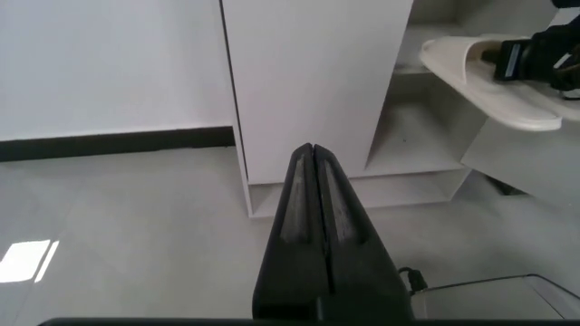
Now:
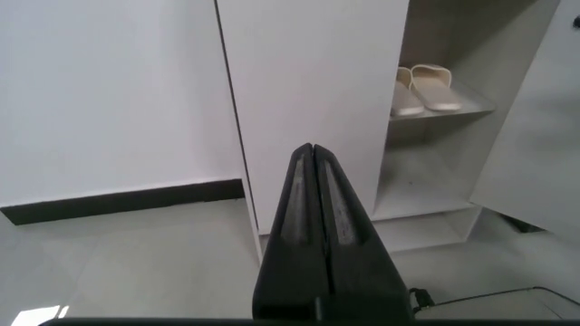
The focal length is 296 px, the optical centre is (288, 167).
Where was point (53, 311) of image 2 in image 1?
[44, 246]
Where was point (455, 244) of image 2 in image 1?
[440, 203]
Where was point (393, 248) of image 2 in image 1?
[380, 204]
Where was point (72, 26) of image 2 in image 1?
out of view
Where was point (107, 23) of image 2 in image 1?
out of view
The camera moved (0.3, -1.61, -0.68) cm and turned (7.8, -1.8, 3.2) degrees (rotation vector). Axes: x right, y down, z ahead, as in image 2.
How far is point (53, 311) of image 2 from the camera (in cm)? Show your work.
Match in image 1: (44, 246)
Lens distortion: small
Without the rotation = (44, 246) rotated by (-7.8, 1.8, -3.2) degrees = (54, 302)
Disparity in y = 302 - 311 = -9 px, too small to triangulate
Estimated depth ≈ 46.5 cm
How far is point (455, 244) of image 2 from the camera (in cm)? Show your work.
Match in image 1: (440, 203)
Lens distortion: small
Without the rotation = (440, 203) rotated by (-7.8, 1.8, -3.2) degrees = (459, 237)
Disparity in y = 237 - 244 = -7 px, too small to triangulate
Estimated depth ≈ 53.8 cm
